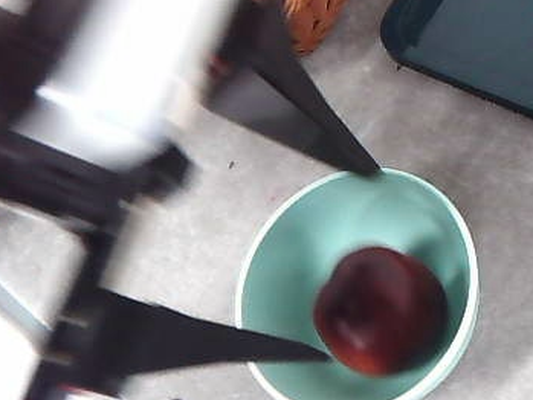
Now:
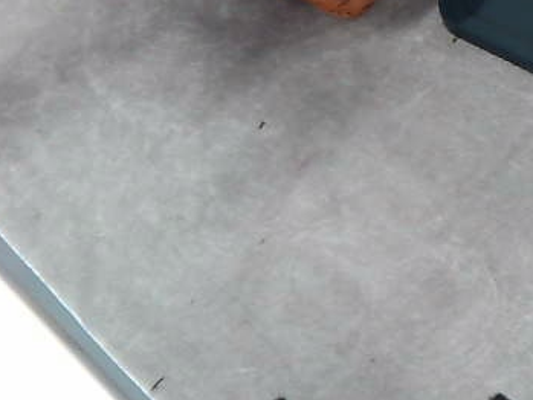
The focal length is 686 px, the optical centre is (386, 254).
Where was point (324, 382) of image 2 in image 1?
out of view
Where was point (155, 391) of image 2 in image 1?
out of view
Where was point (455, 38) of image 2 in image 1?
[399, 66]
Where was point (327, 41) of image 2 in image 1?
hidden
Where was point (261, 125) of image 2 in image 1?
[231, 165]
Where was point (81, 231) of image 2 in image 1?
hidden
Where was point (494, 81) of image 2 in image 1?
[437, 104]
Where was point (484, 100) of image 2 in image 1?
[430, 122]
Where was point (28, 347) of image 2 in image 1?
hidden
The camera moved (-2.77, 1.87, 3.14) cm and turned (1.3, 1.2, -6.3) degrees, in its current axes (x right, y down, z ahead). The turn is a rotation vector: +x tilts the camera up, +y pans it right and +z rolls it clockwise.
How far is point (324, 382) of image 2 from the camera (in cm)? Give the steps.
Same point in image 1: out of view, so can't triangulate
Depth ≈ 32.9 cm
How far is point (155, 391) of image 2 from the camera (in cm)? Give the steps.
Same point in image 1: out of view, so can't triangulate
Depth ≈ 35.6 cm
